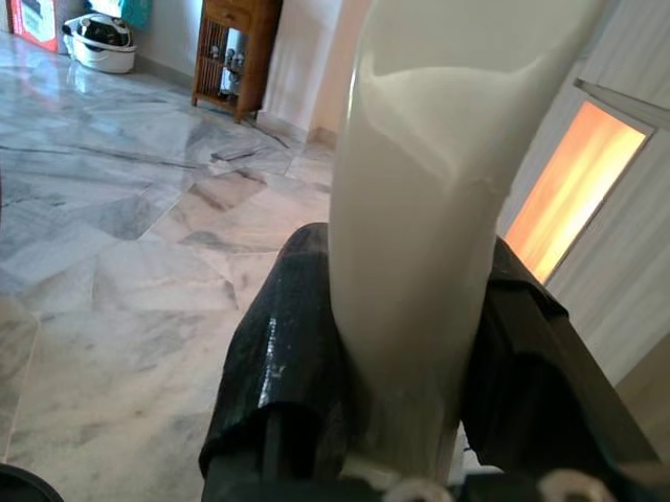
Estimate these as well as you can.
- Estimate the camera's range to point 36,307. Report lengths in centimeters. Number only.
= 99.5
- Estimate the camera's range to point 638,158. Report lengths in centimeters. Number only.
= 81.7
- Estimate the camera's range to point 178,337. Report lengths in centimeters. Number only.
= 104.6
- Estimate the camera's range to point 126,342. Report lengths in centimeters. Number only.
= 98.7
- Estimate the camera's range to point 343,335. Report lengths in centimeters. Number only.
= 6.8
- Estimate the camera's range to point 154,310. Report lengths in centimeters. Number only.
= 109.4
